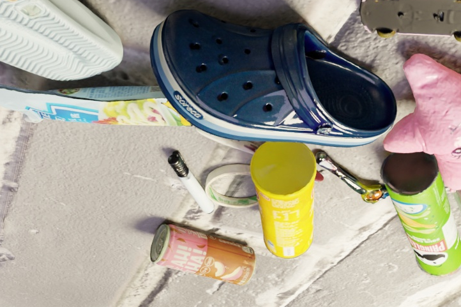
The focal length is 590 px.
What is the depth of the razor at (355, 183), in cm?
74.4
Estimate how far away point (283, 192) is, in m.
0.675
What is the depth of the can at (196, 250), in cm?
84.7
